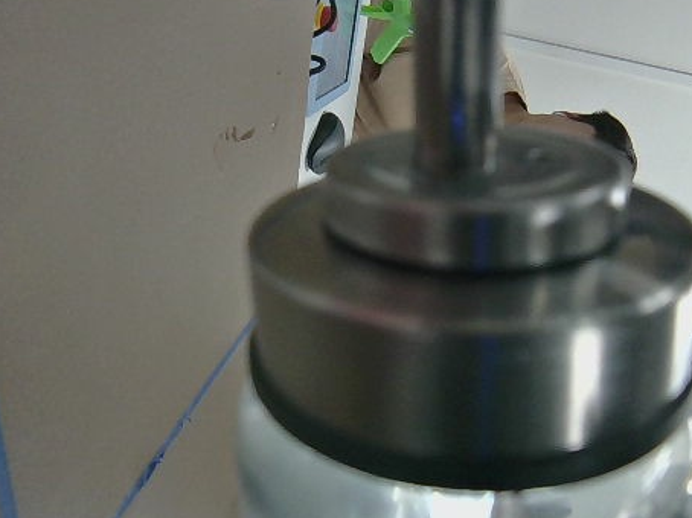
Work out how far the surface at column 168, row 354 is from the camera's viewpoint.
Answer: around 449 mm
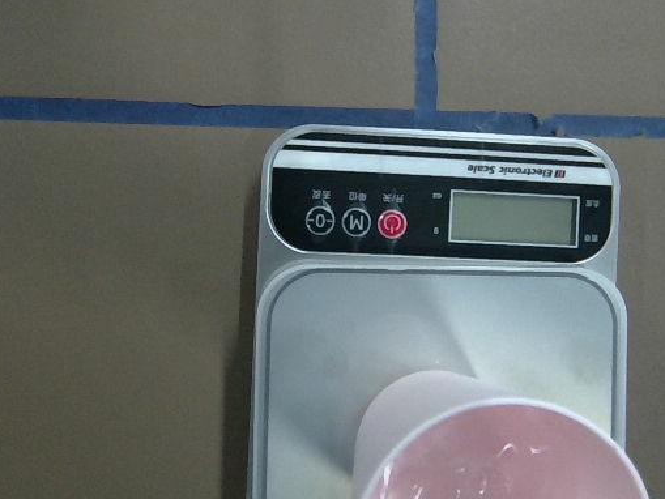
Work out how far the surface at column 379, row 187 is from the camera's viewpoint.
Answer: around 245 mm
